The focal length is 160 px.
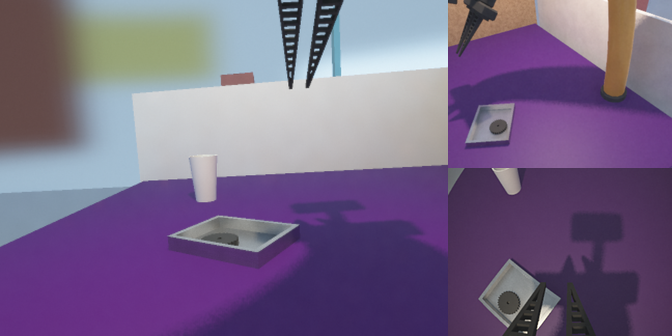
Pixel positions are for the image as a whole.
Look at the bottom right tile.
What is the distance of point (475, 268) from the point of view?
0.362m

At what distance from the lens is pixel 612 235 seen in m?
0.373

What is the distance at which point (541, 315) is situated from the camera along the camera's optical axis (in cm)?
31.4

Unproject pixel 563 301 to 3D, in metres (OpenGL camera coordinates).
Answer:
(0.006, -0.105, -0.325)

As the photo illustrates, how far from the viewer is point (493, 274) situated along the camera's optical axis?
35.4 centimetres

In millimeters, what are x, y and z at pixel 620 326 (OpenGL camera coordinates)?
(127, -159, -297)

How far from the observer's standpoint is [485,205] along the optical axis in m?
0.433

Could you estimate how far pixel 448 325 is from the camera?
1.019 feet

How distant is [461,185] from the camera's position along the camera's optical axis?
483 mm

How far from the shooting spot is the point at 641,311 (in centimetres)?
30.3
